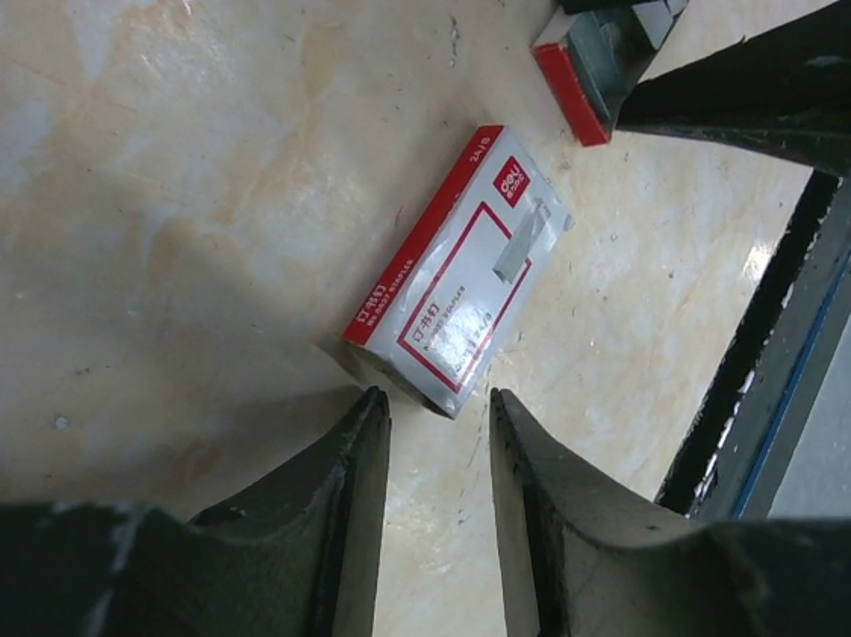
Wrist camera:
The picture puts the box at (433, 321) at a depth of 14 centimetres.
